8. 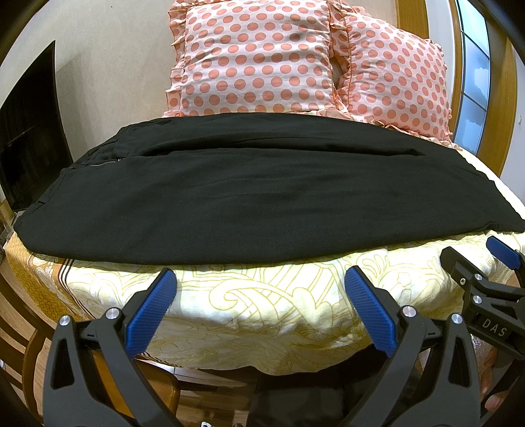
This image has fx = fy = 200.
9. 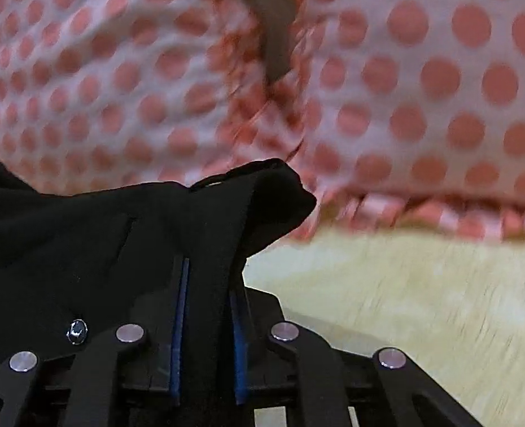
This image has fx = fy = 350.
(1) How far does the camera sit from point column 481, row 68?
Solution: Looks like 18.2 cm.
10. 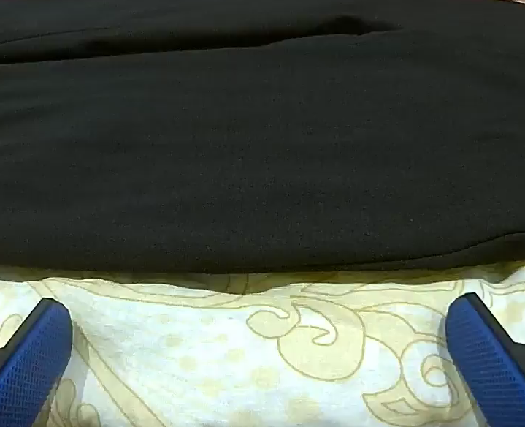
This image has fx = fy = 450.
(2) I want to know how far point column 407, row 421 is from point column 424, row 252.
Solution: approx 5.1 cm
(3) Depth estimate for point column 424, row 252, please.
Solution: Point column 424, row 252 sits about 12.8 cm away.
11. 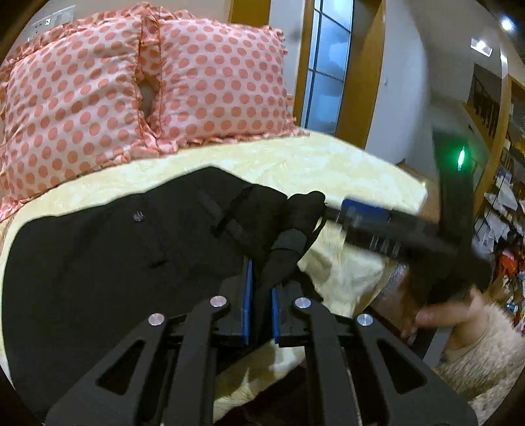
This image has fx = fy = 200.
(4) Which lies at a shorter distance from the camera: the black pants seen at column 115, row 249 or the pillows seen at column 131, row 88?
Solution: the black pants
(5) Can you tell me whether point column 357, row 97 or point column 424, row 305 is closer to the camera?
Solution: I'd say point column 424, row 305.
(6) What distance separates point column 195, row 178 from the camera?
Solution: About 24.2 cm.
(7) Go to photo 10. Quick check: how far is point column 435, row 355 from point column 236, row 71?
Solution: I'd say 16.7 cm.
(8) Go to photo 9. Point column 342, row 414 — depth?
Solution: Depth: 5.7 cm.
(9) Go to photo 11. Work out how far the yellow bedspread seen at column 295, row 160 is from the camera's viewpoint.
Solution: 41.2 cm, roughly.
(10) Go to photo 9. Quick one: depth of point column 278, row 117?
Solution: The camera is 33.2 cm from point column 278, row 117.
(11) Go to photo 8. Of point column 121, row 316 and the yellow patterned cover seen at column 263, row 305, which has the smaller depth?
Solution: The nearer one is point column 121, row 316.
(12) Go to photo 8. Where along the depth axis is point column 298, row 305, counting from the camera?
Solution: 10.2 cm from the camera.
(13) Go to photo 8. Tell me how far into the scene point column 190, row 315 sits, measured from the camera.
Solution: The depth is 9.9 cm.
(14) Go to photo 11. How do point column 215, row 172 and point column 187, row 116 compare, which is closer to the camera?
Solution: Should be point column 215, row 172.
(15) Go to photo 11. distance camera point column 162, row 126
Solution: 42.4 cm or so.
